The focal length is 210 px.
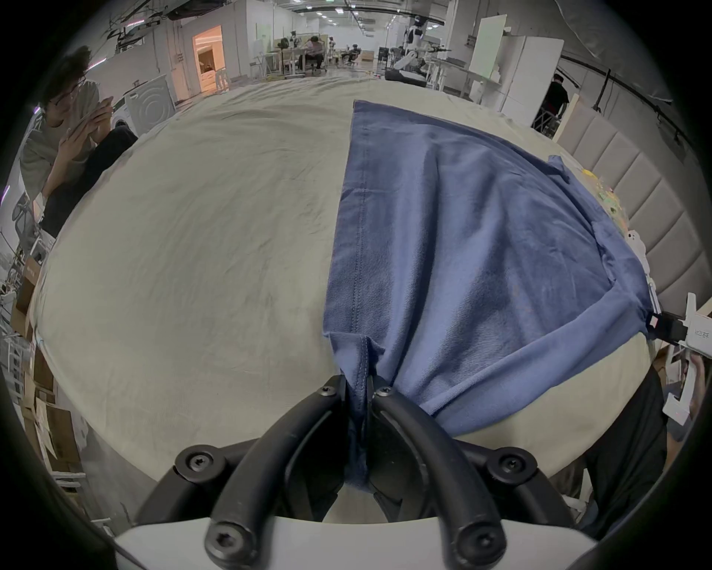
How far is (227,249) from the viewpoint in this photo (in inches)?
5.54

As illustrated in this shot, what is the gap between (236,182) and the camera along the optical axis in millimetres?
177

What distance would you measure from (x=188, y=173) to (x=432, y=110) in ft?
1.677

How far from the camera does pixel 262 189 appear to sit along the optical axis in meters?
0.171

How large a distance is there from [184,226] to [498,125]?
0.800m

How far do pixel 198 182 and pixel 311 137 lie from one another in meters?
0.151

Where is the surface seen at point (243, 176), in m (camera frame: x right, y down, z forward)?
(-0.118, -0.115, 0.181)

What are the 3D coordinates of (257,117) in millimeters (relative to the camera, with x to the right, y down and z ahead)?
(-182, -310, 278)

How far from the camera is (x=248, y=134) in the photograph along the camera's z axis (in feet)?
0.776

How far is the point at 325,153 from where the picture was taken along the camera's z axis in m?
0.206

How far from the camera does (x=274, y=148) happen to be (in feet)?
0.688

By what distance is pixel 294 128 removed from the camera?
24.2cm

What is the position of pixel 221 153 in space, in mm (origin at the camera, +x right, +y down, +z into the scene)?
(-181, -177, 209)

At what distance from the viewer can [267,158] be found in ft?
0.651

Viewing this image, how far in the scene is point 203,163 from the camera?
19.9 cm

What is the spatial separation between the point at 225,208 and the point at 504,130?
0.736 m

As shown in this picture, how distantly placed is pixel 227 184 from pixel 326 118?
0.203 metres

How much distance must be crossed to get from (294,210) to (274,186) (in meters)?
0.042
